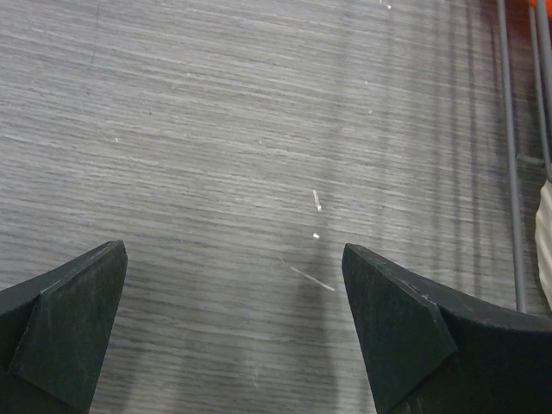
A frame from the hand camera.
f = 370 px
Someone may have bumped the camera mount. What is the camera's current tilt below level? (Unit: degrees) 66°
